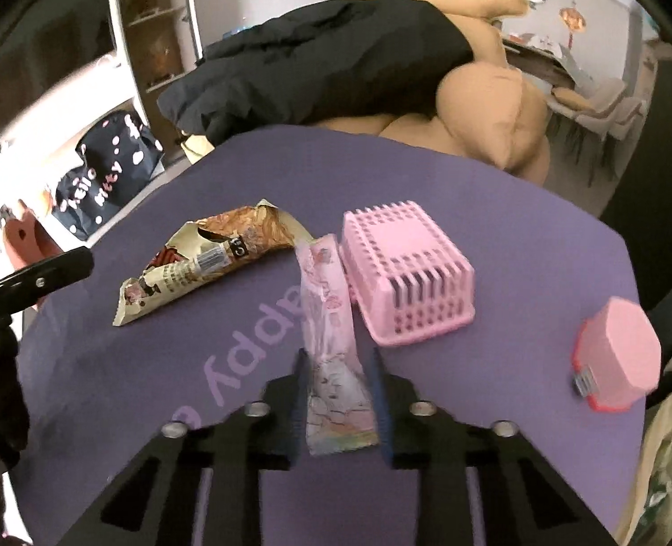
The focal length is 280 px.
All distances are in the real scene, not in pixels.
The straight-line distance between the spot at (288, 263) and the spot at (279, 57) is 49 cm.
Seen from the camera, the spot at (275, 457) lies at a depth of 6 cm.
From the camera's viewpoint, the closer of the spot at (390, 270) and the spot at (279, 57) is the spot at (390, 270).
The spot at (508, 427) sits 6 cm from the camera.
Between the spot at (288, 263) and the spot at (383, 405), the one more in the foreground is the spot at (383, 405).
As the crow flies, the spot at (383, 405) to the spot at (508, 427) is 4 cm.
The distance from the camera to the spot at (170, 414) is 12 cm.
